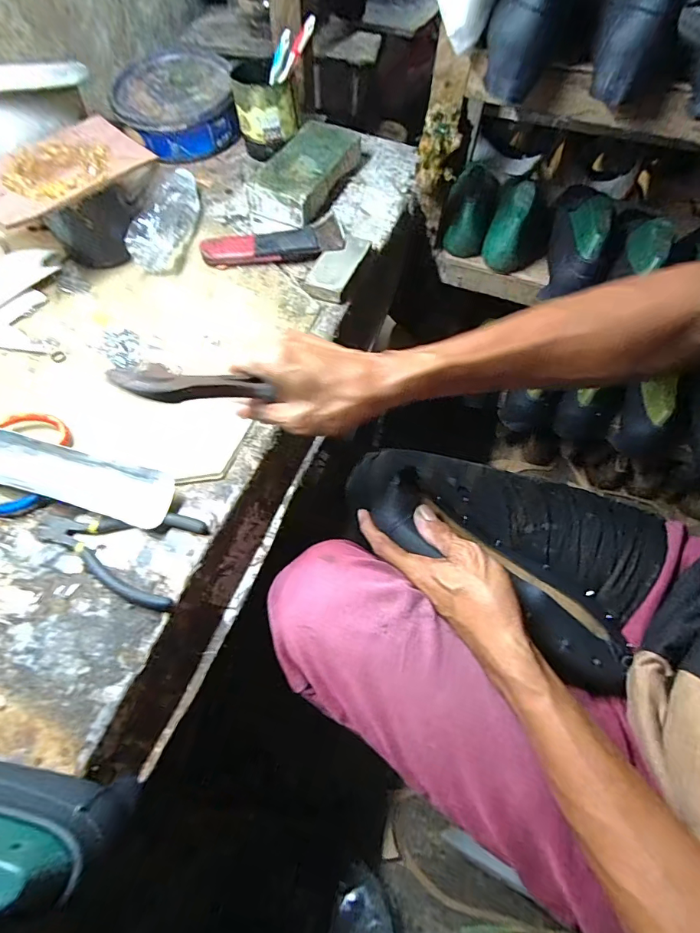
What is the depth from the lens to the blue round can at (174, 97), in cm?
68.0
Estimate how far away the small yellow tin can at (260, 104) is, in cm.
63.5
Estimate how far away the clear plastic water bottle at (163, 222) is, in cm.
57.6
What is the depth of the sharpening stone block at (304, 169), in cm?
62.1
